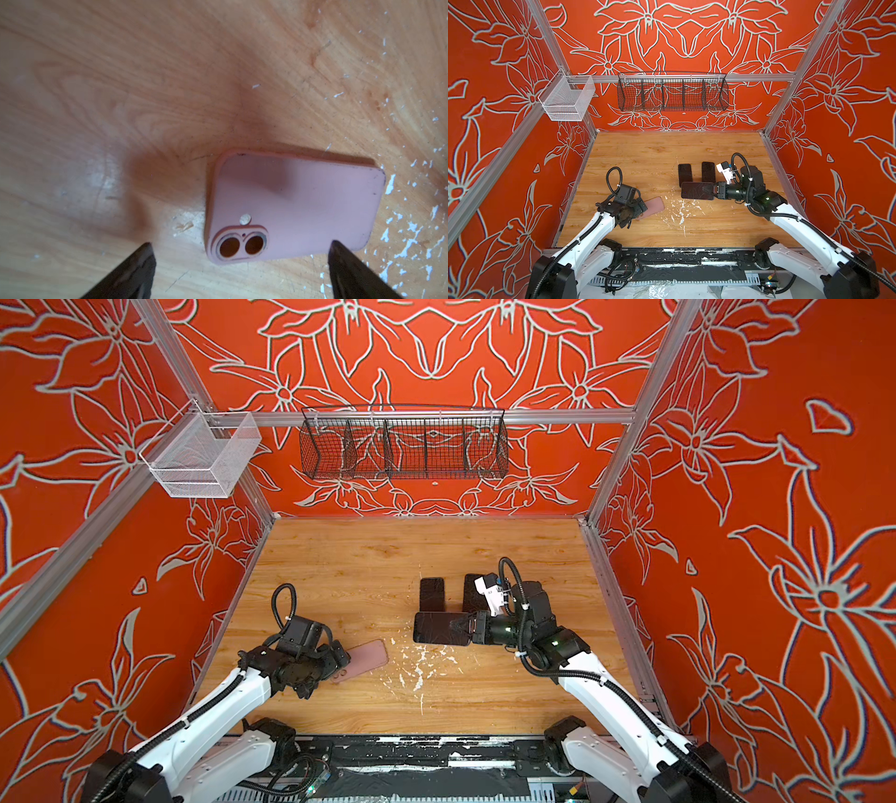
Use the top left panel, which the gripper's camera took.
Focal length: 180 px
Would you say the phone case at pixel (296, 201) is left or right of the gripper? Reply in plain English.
Confirmed: right.
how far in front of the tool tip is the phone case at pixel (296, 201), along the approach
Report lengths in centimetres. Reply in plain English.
Close to 3.7 centimetres.
